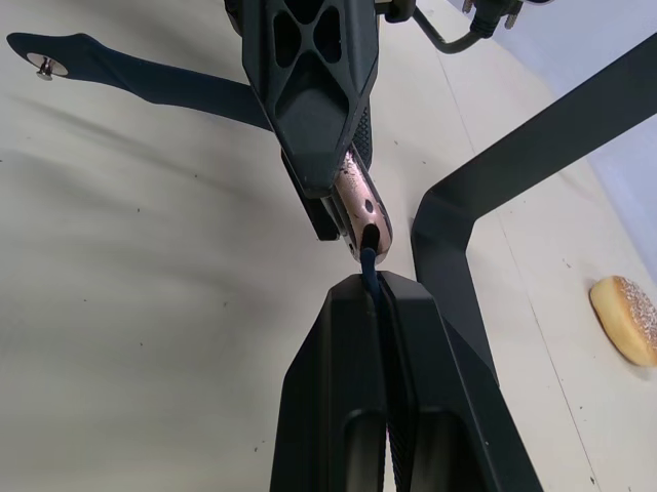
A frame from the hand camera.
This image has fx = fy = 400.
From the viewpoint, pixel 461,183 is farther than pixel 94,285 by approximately 12.8 centimetres.
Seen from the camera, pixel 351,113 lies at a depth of 7.8 centimetres.
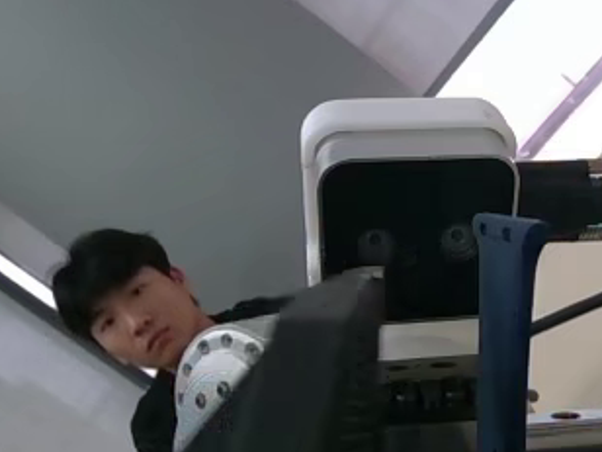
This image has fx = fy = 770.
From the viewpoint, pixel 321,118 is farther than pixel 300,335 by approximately 9.2 centimetres.
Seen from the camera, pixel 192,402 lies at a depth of 27.7 centimetres.
